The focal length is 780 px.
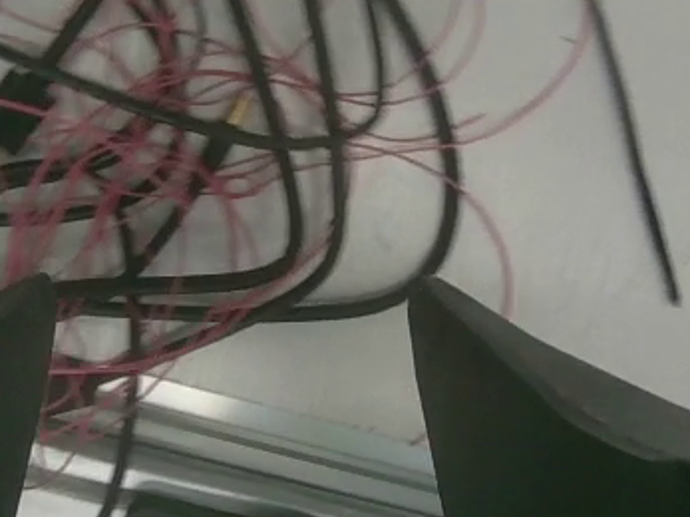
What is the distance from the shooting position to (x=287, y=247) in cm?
30.5

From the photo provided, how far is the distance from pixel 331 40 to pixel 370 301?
11.0 centimetres

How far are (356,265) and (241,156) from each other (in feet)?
0.22

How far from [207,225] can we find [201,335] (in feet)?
0.15

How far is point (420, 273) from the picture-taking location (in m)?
0.34

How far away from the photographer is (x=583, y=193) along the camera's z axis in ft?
1.15

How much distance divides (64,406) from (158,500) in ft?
0.18

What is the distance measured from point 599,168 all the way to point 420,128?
83 mm

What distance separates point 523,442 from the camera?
96mm

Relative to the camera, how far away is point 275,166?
31.4 cm

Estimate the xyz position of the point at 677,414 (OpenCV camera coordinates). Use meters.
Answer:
(0.035, 0.016, 0.088)

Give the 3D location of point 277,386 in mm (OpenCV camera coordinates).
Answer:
(-29, 55, 336)

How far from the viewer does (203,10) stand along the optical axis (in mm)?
294

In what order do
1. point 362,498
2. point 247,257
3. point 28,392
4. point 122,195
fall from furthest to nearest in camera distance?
point 362,498
point 247,257
point 122,195
point 28,392

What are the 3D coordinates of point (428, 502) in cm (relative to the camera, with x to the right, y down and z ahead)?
(3.7, 10.8, 36.1)

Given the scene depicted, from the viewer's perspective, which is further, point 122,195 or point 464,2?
point 464,2

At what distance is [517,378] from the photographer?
9.8 centimetres

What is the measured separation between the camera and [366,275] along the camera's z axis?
33.4 centimetres

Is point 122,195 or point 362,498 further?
point 362,498

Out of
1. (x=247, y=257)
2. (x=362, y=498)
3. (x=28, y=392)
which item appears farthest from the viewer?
(x=362, y=498)

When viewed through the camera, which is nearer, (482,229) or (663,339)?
(482,229)

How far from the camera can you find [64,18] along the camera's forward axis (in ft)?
0.94

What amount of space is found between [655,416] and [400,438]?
0.28 metres
